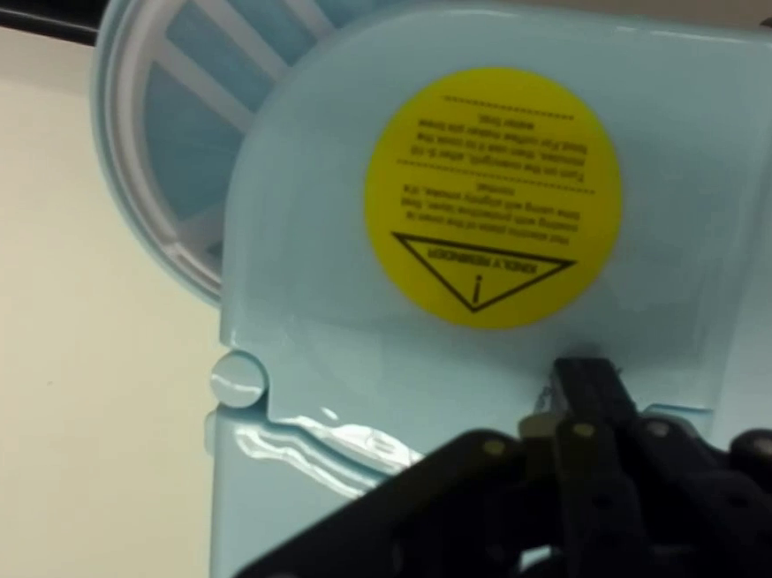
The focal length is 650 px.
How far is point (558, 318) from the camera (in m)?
0.169
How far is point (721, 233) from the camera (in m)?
0.165
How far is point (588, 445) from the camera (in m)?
0.122
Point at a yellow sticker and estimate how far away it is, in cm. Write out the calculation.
Position in the image: (495, 198)
Edges: (492, 68), (492, 328)
Size in pixels = 328 - 68 = 260 px
Real size ≈ 6.4 cm
Depth = focal length · real size / size in pixels = 650 · 6.4 / 260 = 16.0 cm
